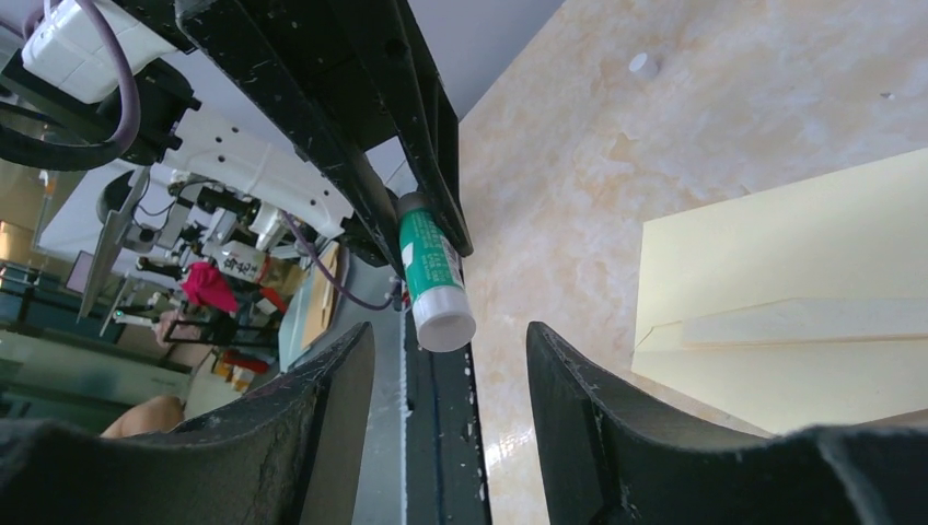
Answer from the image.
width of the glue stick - 20 mm
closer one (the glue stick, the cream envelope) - the glue stick
